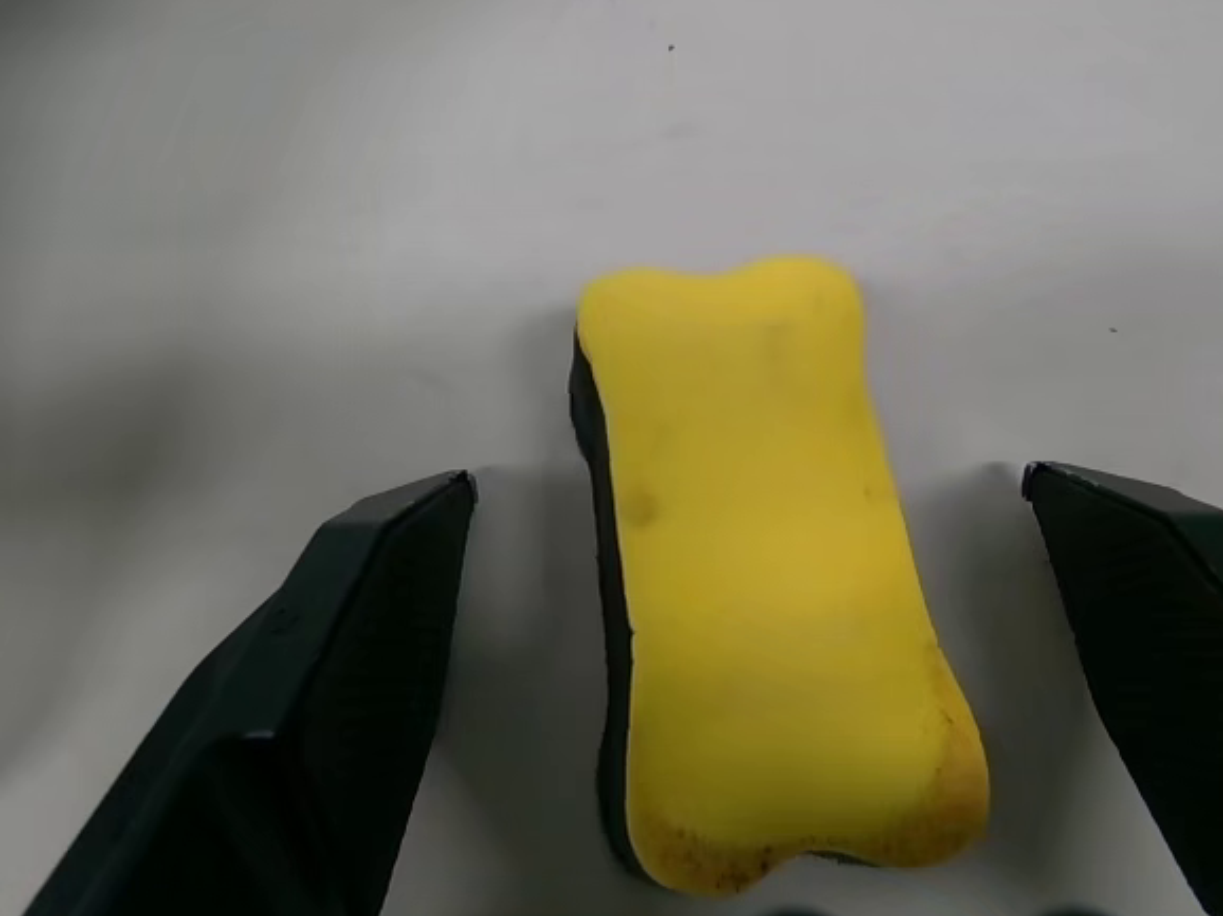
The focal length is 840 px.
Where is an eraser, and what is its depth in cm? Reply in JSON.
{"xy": [762, 557], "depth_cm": 8.6}
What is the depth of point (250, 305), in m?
0.118
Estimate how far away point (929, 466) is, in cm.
11.0
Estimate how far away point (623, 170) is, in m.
0.134
